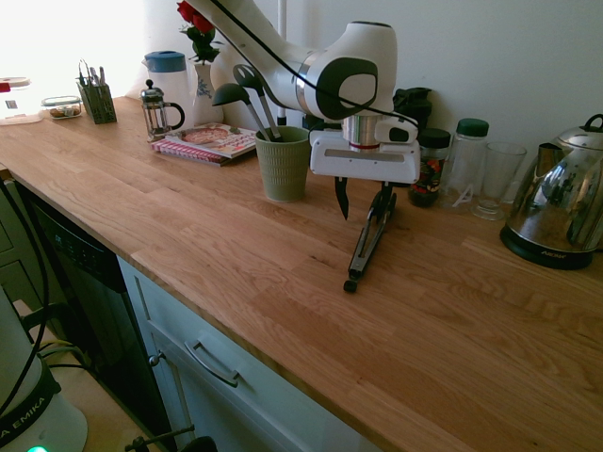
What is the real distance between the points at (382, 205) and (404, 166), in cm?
9.2
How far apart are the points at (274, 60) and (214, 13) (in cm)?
16.0
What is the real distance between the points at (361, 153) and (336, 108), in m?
0.148
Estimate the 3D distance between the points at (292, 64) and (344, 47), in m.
0.079
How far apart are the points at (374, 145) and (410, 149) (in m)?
0.059
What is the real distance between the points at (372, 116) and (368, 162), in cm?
8.8
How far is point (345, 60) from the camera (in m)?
0.507
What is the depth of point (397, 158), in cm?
63.8
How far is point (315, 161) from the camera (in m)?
0.689
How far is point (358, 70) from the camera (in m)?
0.510
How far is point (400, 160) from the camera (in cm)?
63.7
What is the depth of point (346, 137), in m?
0.629
